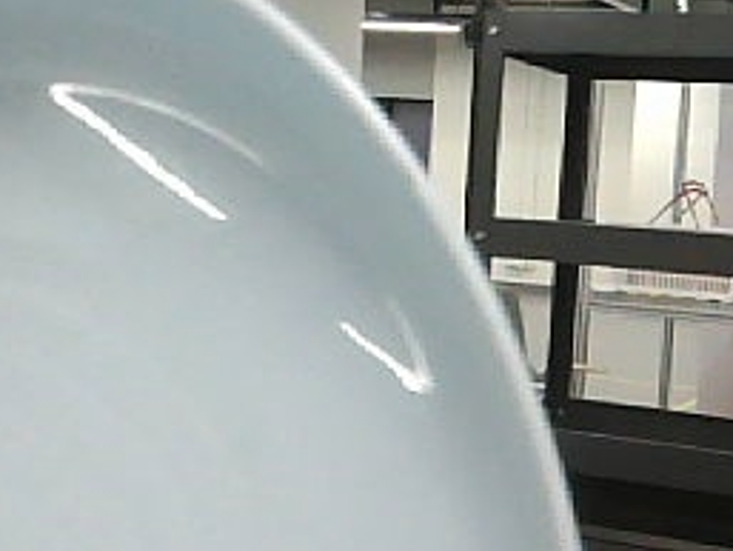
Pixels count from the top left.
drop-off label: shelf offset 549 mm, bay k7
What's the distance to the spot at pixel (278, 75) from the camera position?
About 14.6 cm
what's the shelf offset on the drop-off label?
549 mm
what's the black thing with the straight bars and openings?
it's a black frame, with part of a room visible through it.
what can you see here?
a pale glossy dish, a black frame, some red wires, pale walls
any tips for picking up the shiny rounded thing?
grip the rim gently, it may be slippery
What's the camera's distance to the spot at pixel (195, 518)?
About 16.0 cm
